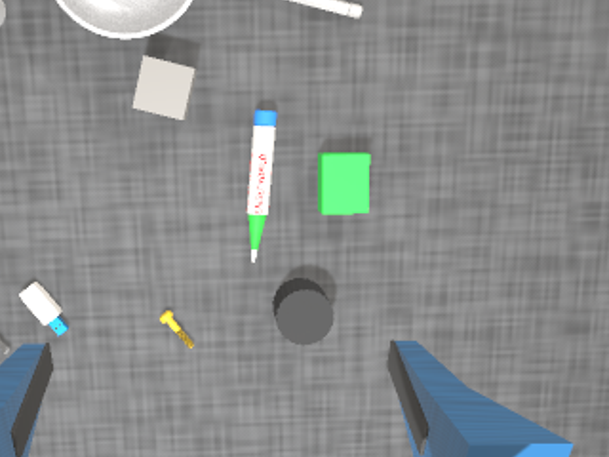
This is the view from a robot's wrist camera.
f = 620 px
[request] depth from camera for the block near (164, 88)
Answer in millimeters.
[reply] 375
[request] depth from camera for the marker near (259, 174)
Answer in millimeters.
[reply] 409
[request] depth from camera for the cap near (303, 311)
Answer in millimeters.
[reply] 414
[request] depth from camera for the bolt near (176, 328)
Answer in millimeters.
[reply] 428
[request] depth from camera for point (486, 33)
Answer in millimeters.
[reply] 427
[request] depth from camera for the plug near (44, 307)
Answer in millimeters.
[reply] 410
